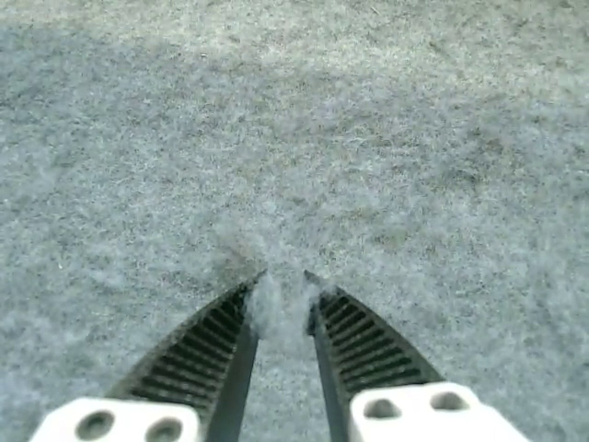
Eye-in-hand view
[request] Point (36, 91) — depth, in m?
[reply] 0.195
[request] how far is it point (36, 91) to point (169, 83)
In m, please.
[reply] 0.061
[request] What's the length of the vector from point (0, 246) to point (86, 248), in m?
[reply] 0.034
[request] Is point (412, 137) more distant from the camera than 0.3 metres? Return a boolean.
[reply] False
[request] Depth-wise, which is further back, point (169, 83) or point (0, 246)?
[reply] point (169, 83)
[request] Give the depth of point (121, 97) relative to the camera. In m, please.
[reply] 0.196
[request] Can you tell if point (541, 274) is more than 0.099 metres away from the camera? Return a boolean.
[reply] True
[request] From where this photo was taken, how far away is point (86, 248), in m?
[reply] 0.168
